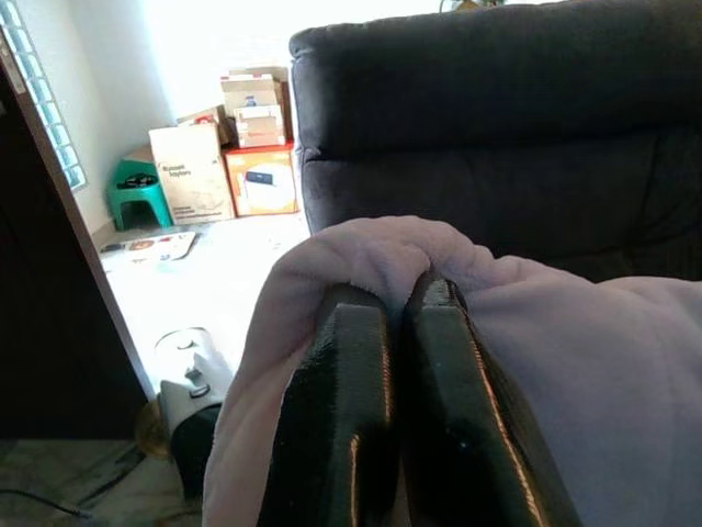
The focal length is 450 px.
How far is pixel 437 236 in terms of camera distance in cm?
10.7

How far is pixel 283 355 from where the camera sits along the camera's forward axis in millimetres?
103

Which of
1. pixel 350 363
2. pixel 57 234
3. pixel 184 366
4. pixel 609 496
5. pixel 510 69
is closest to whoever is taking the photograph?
pixel 350 363

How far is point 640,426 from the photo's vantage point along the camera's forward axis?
90 mm

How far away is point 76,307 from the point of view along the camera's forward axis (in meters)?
0.975

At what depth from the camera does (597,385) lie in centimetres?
9.4

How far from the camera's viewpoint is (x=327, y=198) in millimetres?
719

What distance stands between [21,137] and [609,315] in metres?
1.002

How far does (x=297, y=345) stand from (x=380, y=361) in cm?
4.3

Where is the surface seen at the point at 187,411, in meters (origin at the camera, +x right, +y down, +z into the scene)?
(-0.360, 0.333, 0.956)

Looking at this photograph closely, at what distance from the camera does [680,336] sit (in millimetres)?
103

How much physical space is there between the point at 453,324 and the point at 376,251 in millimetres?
26

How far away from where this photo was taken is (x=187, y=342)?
1.183 m

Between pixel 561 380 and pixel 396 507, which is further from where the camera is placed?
pixel 561 380

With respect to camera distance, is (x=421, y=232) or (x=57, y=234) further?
(x=57, y=234)

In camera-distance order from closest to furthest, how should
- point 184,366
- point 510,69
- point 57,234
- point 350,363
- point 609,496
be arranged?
point 350,363
point 609,496
point 510,69
point 57,234
point 184,366

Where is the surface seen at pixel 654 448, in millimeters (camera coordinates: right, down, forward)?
(61, 39, 89)

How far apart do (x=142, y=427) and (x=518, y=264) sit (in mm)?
1142

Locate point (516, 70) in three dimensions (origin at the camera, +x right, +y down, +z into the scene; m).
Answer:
(0.246, -0.281, 0.658)

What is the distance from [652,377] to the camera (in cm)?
9.5

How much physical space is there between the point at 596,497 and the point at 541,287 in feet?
0.151

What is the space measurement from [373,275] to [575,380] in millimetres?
50

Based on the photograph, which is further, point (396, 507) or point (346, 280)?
point (346, 280)
